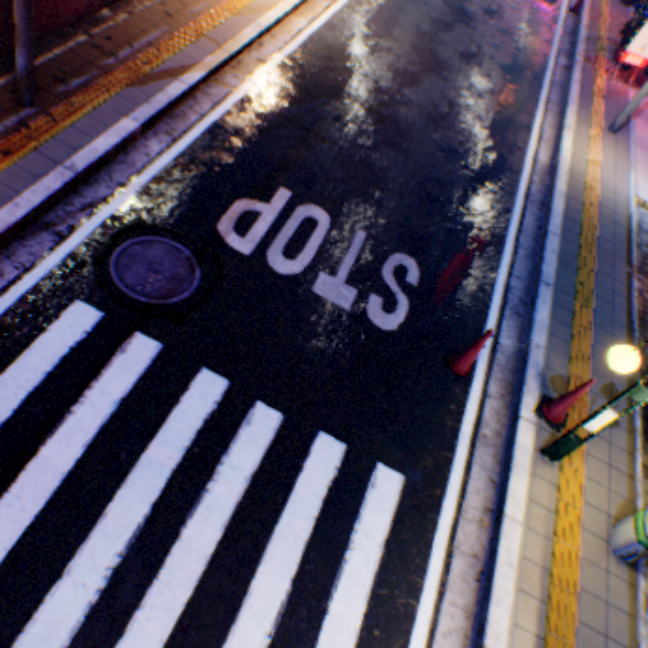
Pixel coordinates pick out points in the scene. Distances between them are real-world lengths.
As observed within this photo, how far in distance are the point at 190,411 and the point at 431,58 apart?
34.3ft

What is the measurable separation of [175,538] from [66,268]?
3232mm

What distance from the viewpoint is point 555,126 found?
13227 millimetres

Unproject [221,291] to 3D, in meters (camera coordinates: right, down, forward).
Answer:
(-1.24, -0.42, 7.31)

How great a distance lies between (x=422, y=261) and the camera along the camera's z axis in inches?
351

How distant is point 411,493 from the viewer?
657cm

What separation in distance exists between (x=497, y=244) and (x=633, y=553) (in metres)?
5.01

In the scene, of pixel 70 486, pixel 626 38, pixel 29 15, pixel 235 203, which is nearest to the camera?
pixel 70 486

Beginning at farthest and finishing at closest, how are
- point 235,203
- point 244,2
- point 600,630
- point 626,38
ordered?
point 626,38
point 244,2
point 235,203
point 600,630

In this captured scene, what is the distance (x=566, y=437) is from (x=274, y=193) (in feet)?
16.6

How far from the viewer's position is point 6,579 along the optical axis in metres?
4.89

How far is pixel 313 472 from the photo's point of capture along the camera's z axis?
20.7 feet

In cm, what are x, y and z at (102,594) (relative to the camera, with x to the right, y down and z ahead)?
(-182, 220, 505)

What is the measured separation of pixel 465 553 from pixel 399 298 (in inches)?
133

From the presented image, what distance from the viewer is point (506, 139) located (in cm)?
1210

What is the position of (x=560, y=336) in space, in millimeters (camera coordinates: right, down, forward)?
(3437, 153, 8653)

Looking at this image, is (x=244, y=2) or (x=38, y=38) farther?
(x=244, y=2)

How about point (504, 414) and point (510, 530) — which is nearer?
point (510, 530)

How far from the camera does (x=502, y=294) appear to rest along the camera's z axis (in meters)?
9.09

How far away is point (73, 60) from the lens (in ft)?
28.1

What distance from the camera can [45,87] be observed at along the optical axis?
26.4 feet

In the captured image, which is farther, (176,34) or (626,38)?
(626,38)

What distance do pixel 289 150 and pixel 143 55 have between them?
106 inches
